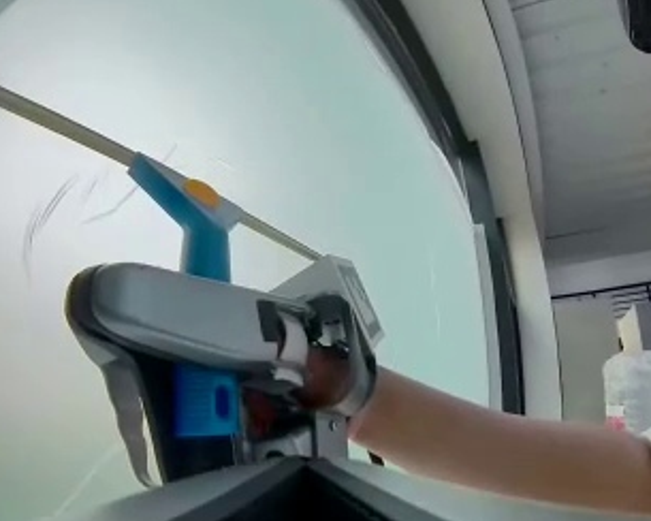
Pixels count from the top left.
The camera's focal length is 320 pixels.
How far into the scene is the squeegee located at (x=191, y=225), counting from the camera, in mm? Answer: 146 mm
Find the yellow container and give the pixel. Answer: not in this picture
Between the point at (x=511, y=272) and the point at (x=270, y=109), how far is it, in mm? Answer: 2338 mm
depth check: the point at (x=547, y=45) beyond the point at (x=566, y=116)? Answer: no
